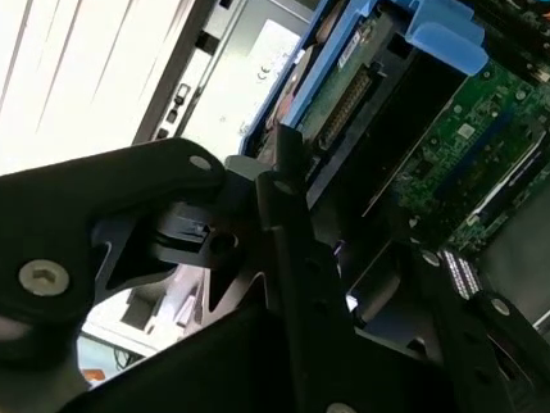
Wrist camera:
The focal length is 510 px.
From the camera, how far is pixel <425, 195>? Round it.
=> The distance between the camera and pixel <425, 195> comes out to 51 centimetres.
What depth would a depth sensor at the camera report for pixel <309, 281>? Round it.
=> Pixel <309, 281> has a depth from the camera of 9 centimetres.
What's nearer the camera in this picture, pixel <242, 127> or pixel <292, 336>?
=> Between pixel <242, 127> and pixel <292, 336>, the one that comes first in depth is pixel <292, 336>.
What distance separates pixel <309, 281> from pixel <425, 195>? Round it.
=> The distance from pixel <309, 281> to pixel <425, 195> is 45 centimetres.
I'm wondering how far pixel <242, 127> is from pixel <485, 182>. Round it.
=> From pixel <485, 182> to pixel <242, 127> it is 23 centimetres.
